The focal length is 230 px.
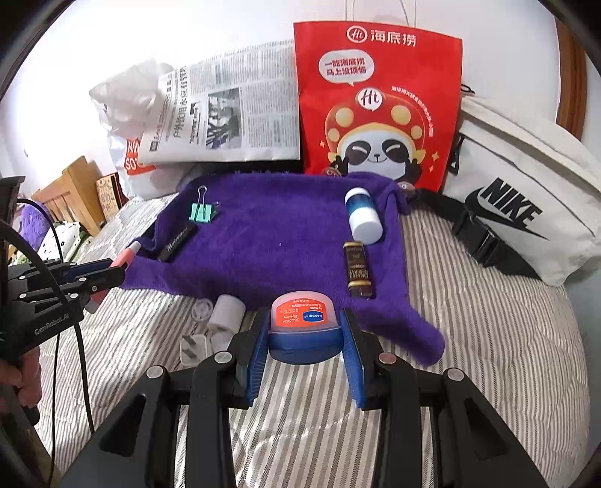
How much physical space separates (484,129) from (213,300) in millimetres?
401

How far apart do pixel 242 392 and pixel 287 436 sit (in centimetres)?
11.8

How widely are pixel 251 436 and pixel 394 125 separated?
15.01 inches

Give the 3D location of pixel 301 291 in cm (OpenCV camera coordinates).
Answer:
(-0.2, 1.9, 11.9)

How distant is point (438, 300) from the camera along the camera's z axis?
0.693 feet

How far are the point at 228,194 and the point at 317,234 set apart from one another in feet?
0.58

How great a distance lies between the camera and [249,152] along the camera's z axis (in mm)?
333

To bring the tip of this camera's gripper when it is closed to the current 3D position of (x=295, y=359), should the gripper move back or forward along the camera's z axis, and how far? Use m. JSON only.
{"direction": "back", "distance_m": 0.024}

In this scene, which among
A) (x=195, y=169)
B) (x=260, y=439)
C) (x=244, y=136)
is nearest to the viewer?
(x=260, y=439)

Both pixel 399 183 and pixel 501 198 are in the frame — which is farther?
pixel 399 183

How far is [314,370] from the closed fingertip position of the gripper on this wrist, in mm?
76

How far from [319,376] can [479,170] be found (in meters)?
0.33

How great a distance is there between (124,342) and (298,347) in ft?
0.76

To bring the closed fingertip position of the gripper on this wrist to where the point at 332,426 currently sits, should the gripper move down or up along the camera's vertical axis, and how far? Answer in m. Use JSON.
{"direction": "down", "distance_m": 0.095}

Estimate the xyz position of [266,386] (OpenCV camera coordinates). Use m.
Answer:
(-0.032, 0.109, 0.167)

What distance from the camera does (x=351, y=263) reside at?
23.8 cm

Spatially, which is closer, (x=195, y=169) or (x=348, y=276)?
(x=348, y=276)

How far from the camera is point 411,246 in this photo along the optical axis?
0.27 metres

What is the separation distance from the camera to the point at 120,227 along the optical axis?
36.0cm

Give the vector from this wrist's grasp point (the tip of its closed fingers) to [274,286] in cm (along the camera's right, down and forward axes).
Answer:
(-2.7, -0.9, 6.5)

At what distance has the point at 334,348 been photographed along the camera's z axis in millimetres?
103

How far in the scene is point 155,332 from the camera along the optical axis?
203 mm

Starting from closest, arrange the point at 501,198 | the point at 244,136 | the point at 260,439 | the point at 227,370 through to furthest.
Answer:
the point at 227,370 < the point at 260,439 < the point at 501,198 < the point at 244,136

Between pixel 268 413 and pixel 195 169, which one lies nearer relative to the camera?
pixel 268 413

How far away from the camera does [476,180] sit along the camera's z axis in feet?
0.82

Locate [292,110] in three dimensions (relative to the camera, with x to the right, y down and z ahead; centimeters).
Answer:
(-1.9, -20.8, 28.7)

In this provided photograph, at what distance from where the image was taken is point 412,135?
26.8cm
